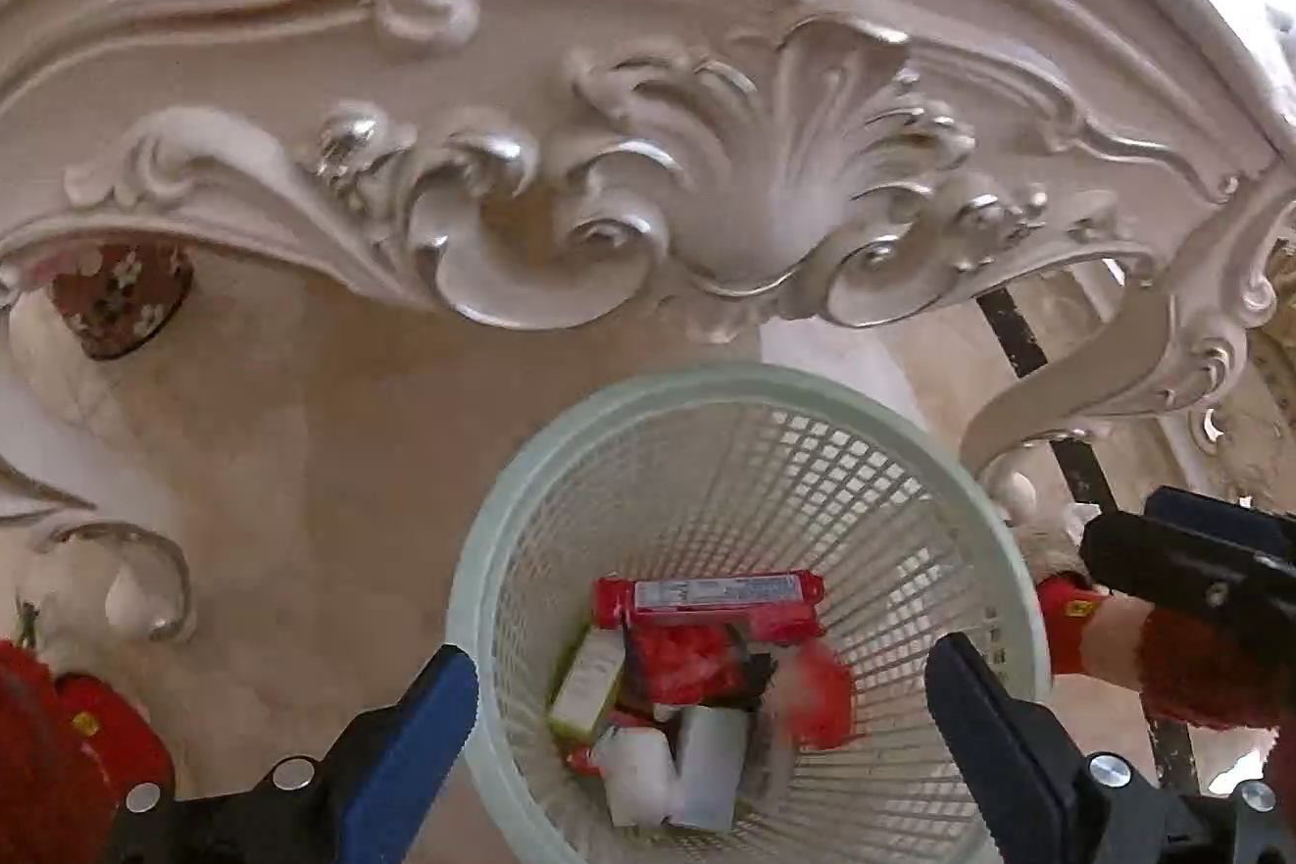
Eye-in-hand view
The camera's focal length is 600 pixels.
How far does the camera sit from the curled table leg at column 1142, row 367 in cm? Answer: Around 32.8 cm
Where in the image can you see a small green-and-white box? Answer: column 588, row 686
